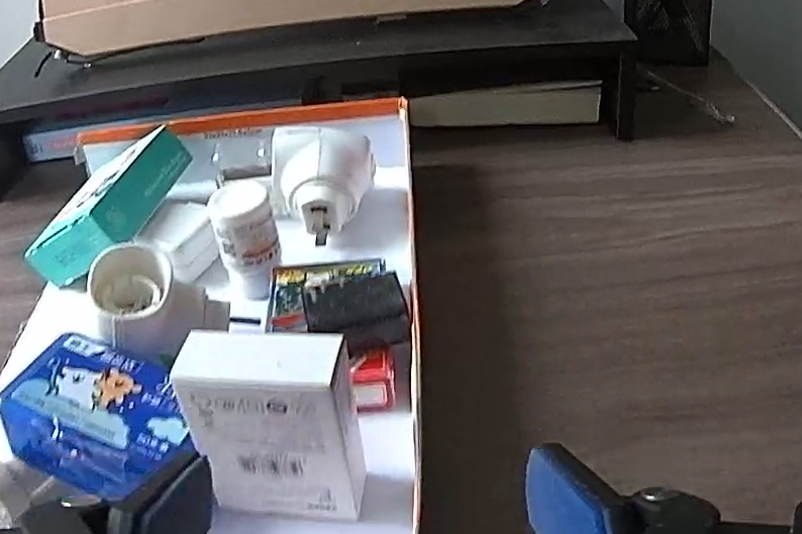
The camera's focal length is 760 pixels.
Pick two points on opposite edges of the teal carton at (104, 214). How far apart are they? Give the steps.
Real size: about 11.7 cm
Endpoints: (47, 280), (174, 135)
Size in the image = sqrt((174 - 47)^2 + (280 - 135)^2) = 193 px
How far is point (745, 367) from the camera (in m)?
0.324
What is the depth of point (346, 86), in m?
0.490
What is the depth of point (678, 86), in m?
0.566
